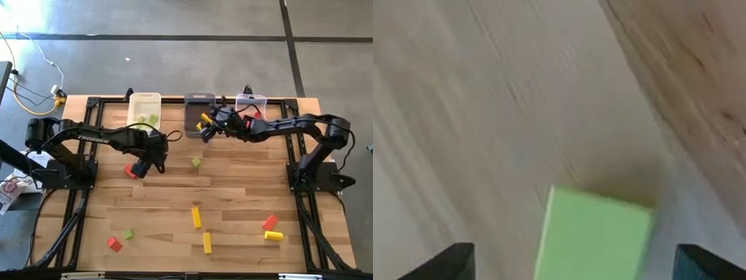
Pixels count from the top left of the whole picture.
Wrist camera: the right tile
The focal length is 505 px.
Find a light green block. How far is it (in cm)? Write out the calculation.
Location: (591, 255)
Edge pixels: (539, 244), (639, 269)
Size in pixels = sqrt((639 - 539)**2 + (269 - 244)**2) = 103 px
Actual size ~ 2.9 cm
Depth = focal length * actual size / size in pixels = 505 * 2.9 / 103 = 14.2 cm
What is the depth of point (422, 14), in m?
0.157
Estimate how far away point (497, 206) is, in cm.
16.4
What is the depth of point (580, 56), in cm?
14.7
